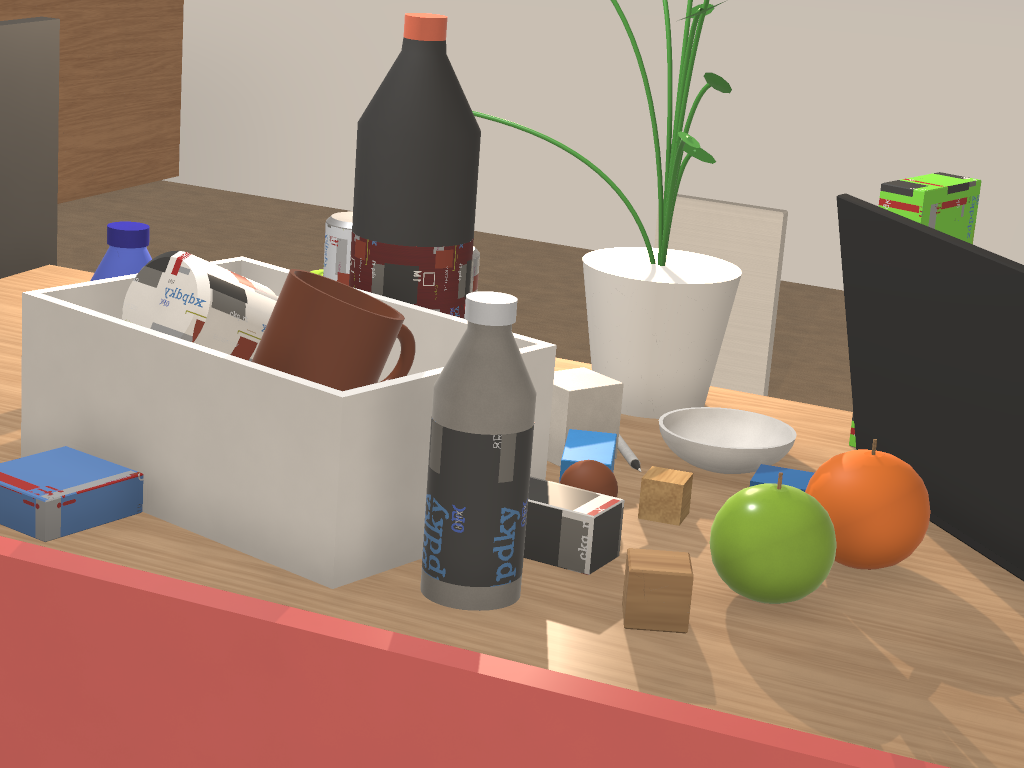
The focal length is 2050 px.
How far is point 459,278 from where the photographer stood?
1.464 metres

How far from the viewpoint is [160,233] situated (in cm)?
610.1

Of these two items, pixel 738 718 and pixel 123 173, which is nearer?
pixel 738 718

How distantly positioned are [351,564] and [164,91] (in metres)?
5.778

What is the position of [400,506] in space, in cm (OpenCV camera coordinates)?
(-6.8, 7.5, 126.0)

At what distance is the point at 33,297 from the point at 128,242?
0.112m

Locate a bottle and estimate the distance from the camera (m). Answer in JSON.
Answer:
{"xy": [479, 464], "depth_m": 1.187}

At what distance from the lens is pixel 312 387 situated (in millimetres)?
1211

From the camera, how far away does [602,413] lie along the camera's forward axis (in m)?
1.492

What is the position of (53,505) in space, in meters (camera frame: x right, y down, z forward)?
(-0.283, 0.075, 1.266)

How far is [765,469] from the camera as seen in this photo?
1446mm

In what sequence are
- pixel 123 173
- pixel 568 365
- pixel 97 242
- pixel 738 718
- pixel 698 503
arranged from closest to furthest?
1. pixel 738 718
2. pixel 698 503
3. pixel 568 365
4. pixel 97 242
5. pixel 123 173

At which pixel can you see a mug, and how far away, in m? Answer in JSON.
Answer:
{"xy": [333, 334], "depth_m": 1.273}

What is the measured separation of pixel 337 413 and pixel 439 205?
0.915 ft

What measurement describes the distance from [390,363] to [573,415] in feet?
0.461

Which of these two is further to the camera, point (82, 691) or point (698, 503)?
point (698, 503)

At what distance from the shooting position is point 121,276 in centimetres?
143.9

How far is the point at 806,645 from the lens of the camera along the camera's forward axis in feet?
3.933

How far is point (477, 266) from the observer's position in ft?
5.241
